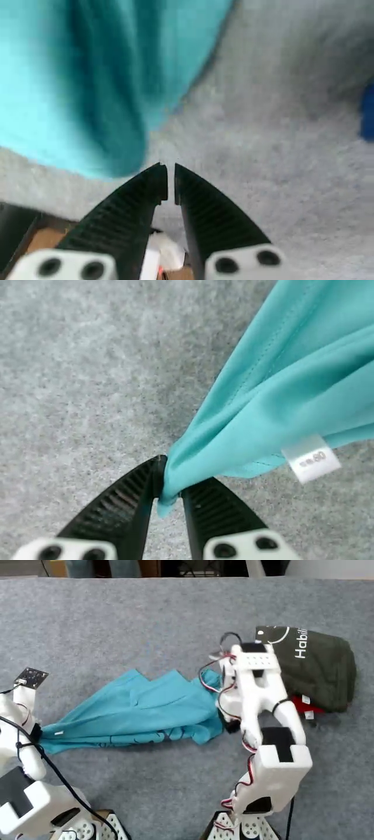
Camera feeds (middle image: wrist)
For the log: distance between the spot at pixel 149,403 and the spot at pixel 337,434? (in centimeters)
Close to 8.3 cm.

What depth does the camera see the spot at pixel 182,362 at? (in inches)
Roughly 4.6 in.

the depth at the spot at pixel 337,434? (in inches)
Depth: 4.5 in.

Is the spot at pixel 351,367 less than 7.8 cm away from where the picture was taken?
No

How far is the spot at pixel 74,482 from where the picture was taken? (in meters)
0.145 m.

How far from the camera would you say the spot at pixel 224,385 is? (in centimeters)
I'd estimate 11.2 cm.

